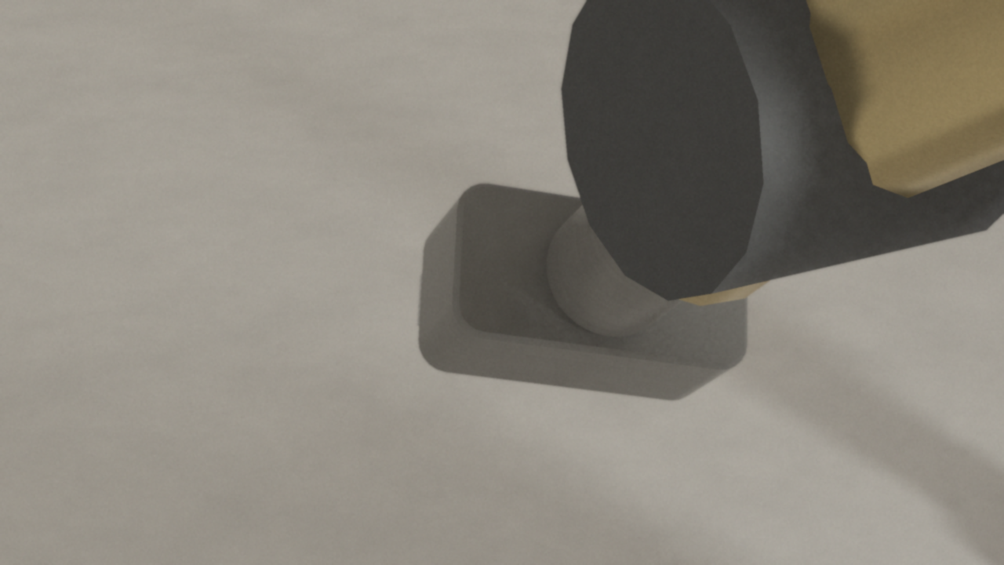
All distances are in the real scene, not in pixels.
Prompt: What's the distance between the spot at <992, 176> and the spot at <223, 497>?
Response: 20.0 inches

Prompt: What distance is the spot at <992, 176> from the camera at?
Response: 18.4 inches

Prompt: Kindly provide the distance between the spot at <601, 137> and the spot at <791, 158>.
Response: 2.6 inches

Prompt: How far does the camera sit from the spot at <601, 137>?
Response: 18.8 inches

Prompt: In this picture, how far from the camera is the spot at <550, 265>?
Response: 23.5 inches

